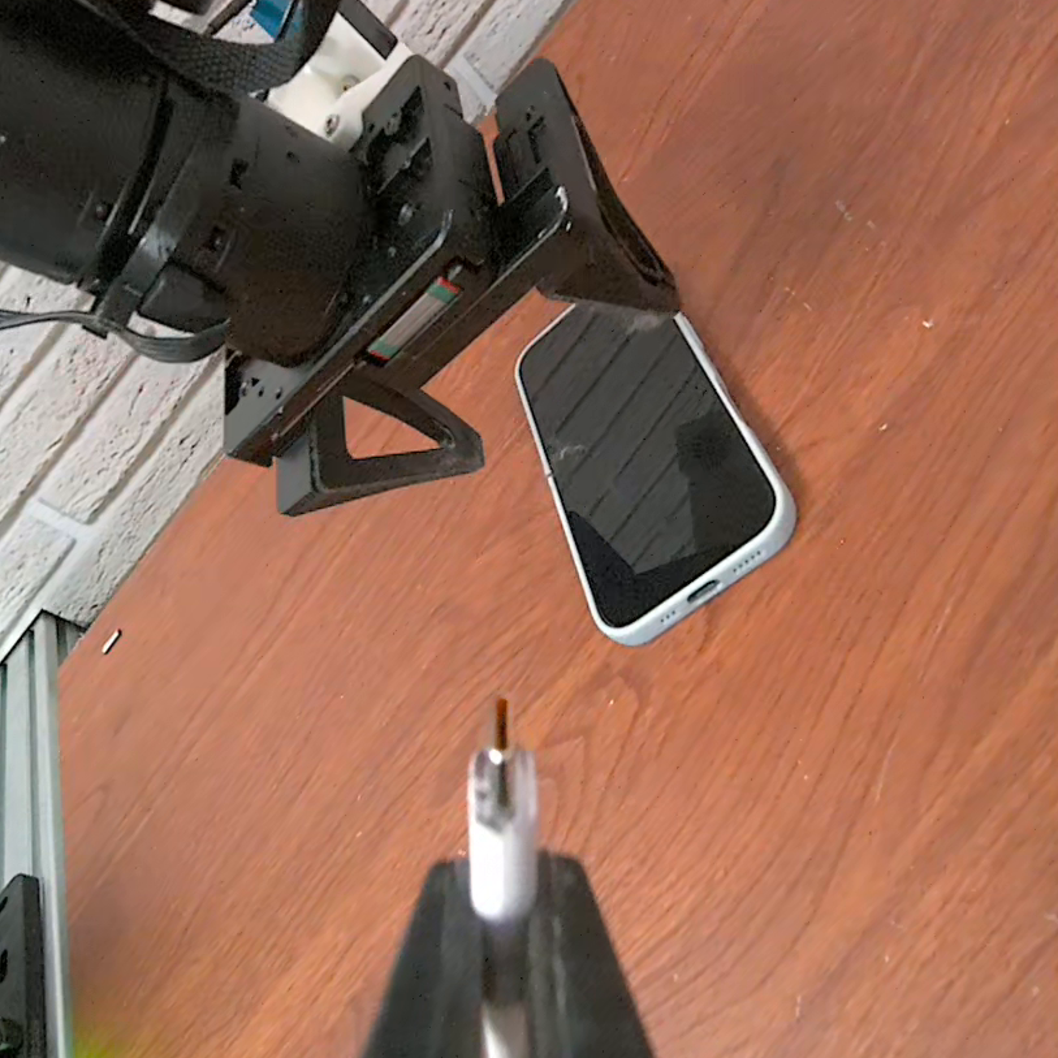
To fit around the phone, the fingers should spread 7.4 cm.
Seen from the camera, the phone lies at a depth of 30.1 cm.
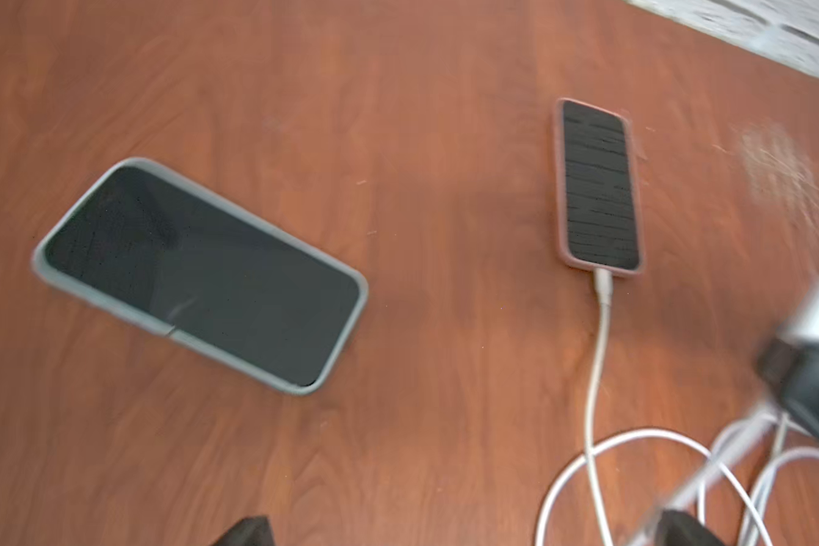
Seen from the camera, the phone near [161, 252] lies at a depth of 21.9 cm.
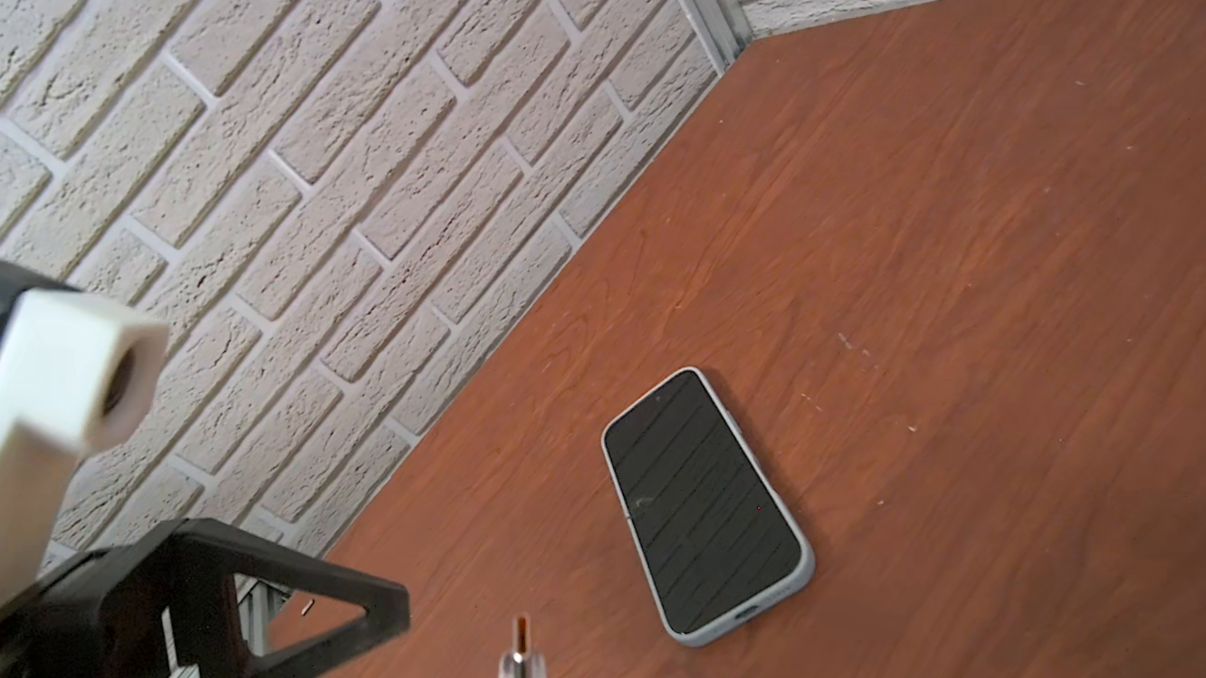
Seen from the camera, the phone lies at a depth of 29.2 cm.
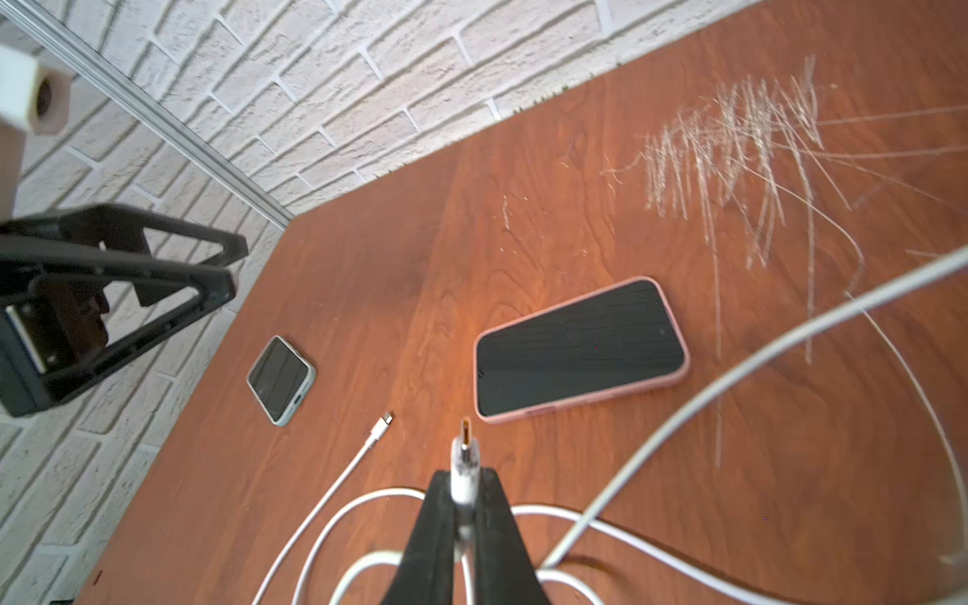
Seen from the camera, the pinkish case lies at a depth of 21.2 cm.
